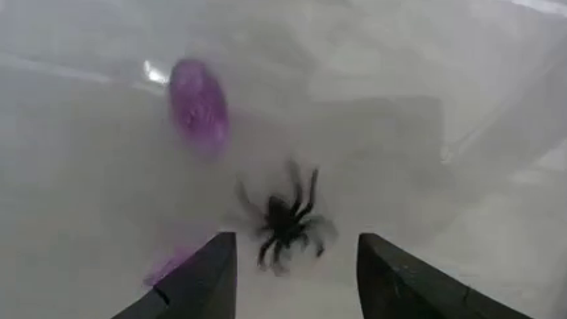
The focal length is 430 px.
1. Suppose the purple trinket moved straight down the image without any sideways drift. Would it end up in the right half of the frame?
no
2. Suppose you tipped the photo onto its side so its top edge faced right. Which of the black spider or the purple trinket would sit nearer the left edge?
the black spider
3. Which horizontal direction in the camera image points from the purple trinket toward the black spider: left or right?
right
